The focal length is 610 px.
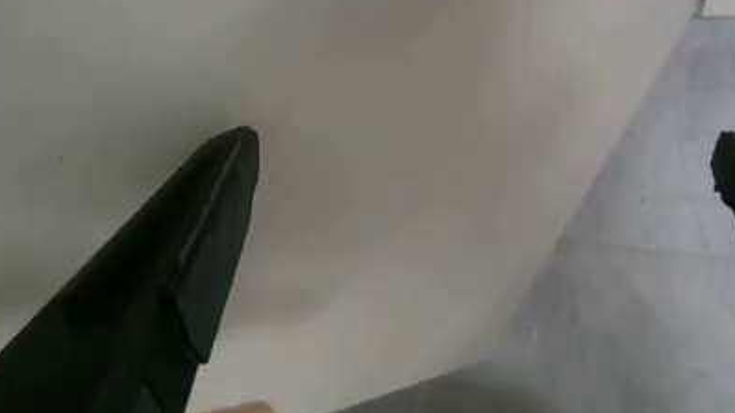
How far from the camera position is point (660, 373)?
58.7cm

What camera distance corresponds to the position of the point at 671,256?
1.958 ft

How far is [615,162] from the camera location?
642 millimetres

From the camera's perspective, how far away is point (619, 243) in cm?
62.2

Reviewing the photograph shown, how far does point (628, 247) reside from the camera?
0.618 meters

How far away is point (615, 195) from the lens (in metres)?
0.634

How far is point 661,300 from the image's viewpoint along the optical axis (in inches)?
23.42

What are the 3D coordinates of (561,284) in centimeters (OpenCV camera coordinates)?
(21.1, 8.4, 64.3)

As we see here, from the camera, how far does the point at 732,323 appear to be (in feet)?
1.847

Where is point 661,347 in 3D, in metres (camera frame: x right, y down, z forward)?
(0.297, 0.143, 0.589)

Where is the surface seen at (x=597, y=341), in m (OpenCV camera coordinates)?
(0.240, 0.142, 0.619)

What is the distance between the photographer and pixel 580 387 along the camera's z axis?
619mm
